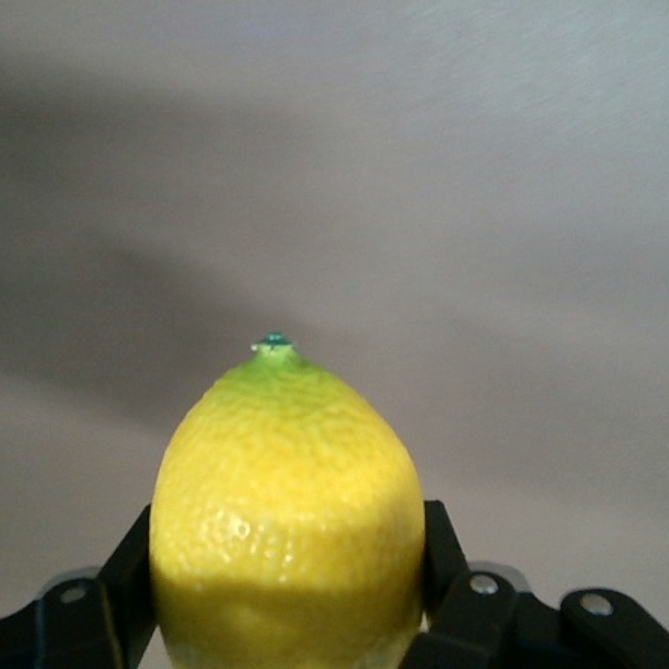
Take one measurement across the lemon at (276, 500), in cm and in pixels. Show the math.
True size ~ 5.7 cm
Edges: (152, 500), (422, 500)
Apparent size = 422 - 152 = 270 px
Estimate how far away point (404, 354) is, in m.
0.26
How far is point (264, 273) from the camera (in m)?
0.25
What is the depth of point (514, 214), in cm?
23.6
